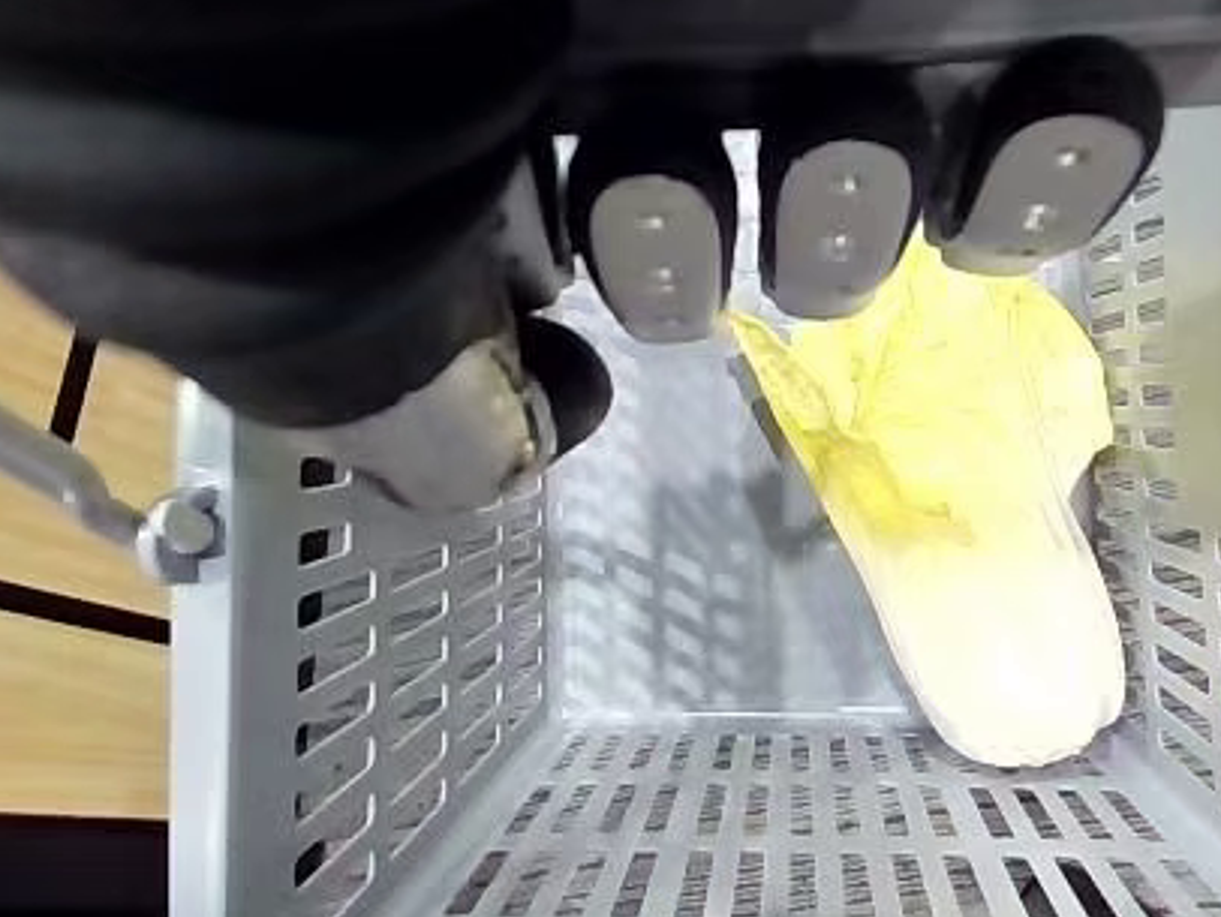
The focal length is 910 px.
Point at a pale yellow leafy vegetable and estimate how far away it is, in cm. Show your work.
Position in the image: (945, 416)
Edge pixels: (853, 559), (1109, 432)
Size in pixels = √((1109 − 853)² + (559 − 432)²) = 286 px
Real size ≈ 9.4 cm
Depth = focal length × real size / size in pixels = 910 × 9.4 / 286 = 29.9 cm
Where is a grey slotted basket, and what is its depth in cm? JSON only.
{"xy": [572, 753], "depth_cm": 31.8}
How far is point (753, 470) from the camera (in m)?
0.351
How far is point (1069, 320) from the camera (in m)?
0.307
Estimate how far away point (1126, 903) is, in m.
0.226
